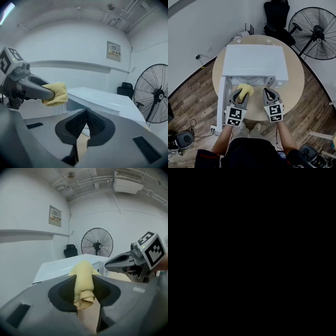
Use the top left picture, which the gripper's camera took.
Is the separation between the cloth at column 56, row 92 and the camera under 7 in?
Yes
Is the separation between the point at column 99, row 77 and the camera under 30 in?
No
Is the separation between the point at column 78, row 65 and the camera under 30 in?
No
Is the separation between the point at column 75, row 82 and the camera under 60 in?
Yes
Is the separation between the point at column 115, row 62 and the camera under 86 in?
Yes
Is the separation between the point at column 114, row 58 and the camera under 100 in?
Yes
